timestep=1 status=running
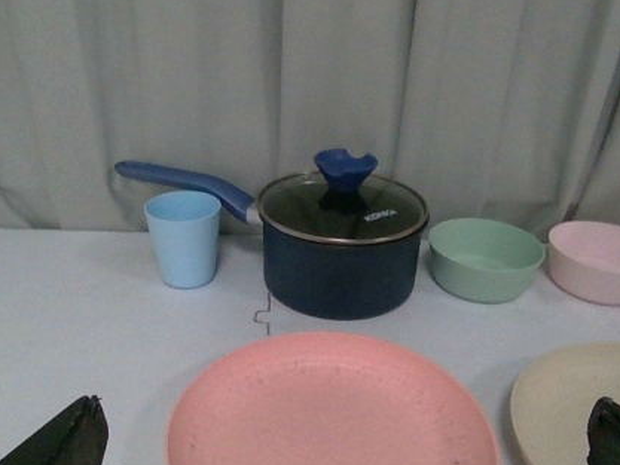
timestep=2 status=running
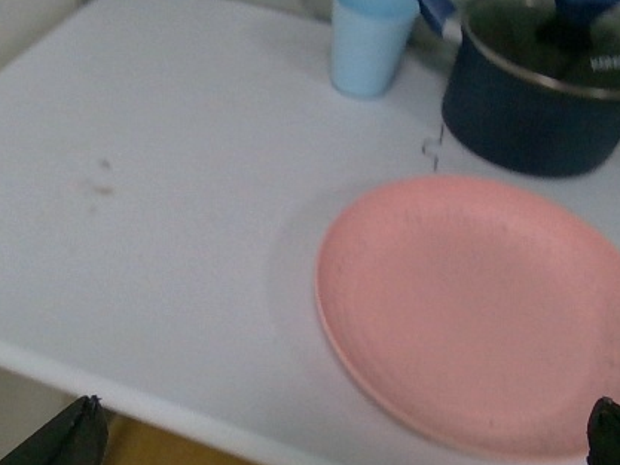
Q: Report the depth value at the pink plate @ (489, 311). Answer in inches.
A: roughly 16.2 inches
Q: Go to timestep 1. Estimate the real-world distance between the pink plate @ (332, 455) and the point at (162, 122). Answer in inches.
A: roughly 15.2 inches
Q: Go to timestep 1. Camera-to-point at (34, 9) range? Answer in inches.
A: roughly 22.1 inches
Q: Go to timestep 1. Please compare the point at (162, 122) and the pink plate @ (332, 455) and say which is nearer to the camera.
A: the pink plate @ (332, 455)
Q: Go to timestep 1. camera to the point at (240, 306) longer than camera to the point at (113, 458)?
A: yes
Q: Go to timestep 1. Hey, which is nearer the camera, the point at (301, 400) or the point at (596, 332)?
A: the point at (301, 400)
